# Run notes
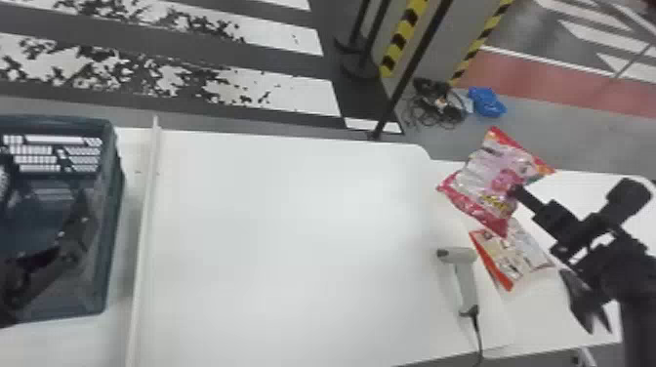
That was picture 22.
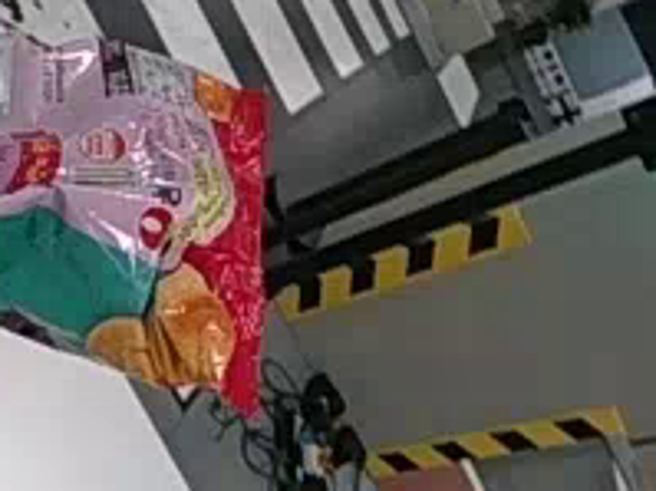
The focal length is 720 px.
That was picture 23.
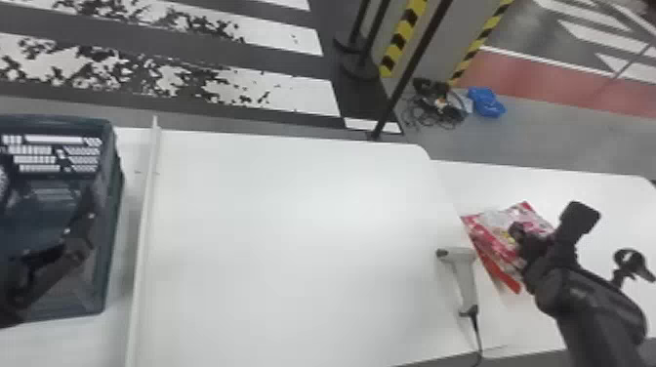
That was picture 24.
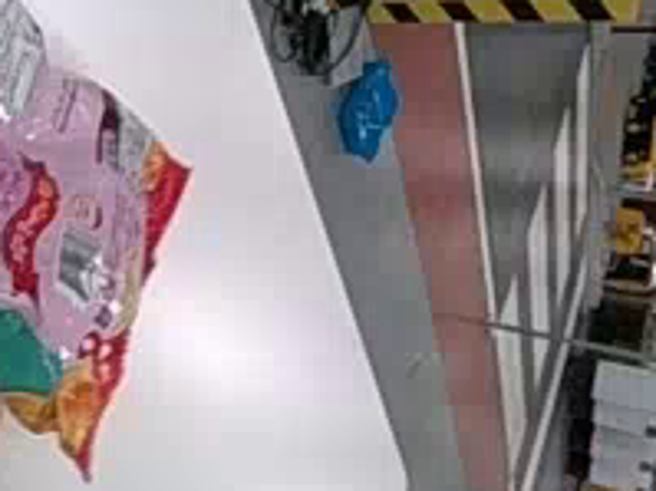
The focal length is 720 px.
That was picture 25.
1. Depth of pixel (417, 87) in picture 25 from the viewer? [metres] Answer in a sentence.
Judging by eye, pixel (417, 87) in picture 25 is 3.07 metres from the camera.
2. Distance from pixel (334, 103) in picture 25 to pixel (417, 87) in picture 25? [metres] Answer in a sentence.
In the real scene, pixel (417, 87) in picture 25 and pixel (334, 103) in picture 25 are separated by 0.81 metres, point to point.
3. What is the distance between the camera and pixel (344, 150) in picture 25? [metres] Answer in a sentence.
The distance between the camera and pixel (344, 150) in picture 25 comes out to 2.51 metres.
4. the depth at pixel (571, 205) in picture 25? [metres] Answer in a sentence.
From the lens, pixel (571, 205) in picture 25 is about 7.75 metres away.
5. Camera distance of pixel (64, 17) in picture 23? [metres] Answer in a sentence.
In camera coordinates, pixel (64, 17) in picture 23 has a depth of 1.85 metres.
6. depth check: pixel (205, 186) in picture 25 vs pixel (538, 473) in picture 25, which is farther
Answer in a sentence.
Comparing pixel (538, 473) in picture 25 and pixel (205, 186) in picture 25, the more distant object is pixel (538, 473) in picture 25.
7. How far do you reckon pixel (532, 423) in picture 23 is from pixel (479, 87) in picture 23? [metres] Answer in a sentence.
Pixel (479, 87) in picture 23 lies at a distance from pixel (532, 423) in picture 23 of about 7.18 metres.
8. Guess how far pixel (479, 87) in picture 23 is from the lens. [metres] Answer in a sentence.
Judging by eye, pixel (479, 87) in picture 23 is 8.93 metres from the camera.
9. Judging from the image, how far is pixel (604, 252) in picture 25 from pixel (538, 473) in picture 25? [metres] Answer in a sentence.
Pixel (538, 473) in picture 25 lies at a distance from pixel (604, 252) in picture 25 of about 3.13 metres.
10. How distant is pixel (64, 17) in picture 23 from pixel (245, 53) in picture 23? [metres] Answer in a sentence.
A string stretched from pixel (245, 53) in picture 23 to pixel (64, 17) in picture 23 would measure 1.11 metres.
